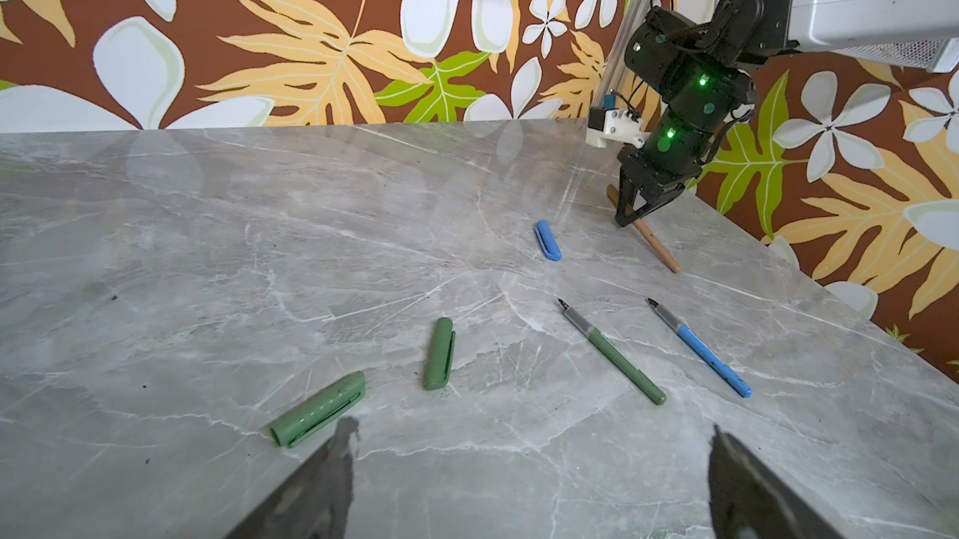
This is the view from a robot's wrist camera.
**Seen from the wrist camera, if a straight sideways move brings the gripper against the dark green cap @ (x=325, y=406), which side of the dark green cap @ (x=325, y=406), left or right, gets touched?**
Right.

**To crop the blue pen cap @ (x=550, y=248) out of the photo while keeping the dark green cap @ (x=325, y=406), which edge should you trim from: top or bottom?**
Top.

**Would the dark green cap @ (x=325, y=406) get closer to the centre if the camera's view shifted left?**
Yes.

**If an ultrasonic sensor beside the lens pinged both, which echo would return first: the blue pen cap @ (x=550, y=248) or the dark green cap @ (x=325, y=406)?**
The dark green cap.

